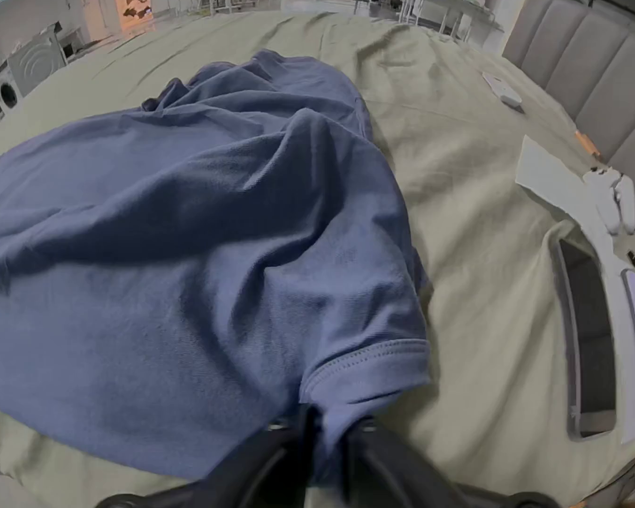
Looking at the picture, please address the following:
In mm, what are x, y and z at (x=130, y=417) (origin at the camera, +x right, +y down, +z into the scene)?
(-93, 75, 92)

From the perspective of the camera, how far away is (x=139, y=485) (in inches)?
3.04

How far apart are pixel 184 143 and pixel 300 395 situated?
0.202m

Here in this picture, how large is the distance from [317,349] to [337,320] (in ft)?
0.051

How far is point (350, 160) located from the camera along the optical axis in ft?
0.511

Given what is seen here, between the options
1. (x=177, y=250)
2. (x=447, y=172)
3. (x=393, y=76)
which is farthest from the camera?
(x=393, y=76)

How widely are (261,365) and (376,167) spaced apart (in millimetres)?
126

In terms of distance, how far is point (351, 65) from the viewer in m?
0.308

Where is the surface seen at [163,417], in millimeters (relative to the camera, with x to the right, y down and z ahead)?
(-74, 73, 95)

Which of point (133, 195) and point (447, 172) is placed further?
point (447, 172)

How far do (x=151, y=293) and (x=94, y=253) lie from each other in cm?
5.9

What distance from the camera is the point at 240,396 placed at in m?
0.103

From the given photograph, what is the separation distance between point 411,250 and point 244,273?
0.091m

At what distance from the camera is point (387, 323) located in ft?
0.335

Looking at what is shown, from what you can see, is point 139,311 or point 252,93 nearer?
point 139,311

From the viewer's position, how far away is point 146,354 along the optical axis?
10.8cm

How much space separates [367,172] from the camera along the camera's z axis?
0.502ft

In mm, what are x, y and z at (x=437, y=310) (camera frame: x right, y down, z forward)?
(65, 29, 132)

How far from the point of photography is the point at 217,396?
0.102 meters

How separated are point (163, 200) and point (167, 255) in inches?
1.25

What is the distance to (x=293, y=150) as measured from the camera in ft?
0.475

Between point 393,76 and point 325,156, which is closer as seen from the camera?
point 325,156

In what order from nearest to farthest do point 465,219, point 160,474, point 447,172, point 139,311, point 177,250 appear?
point 160,474, point 139,311, point 177,250, point 465,219, point 447,172
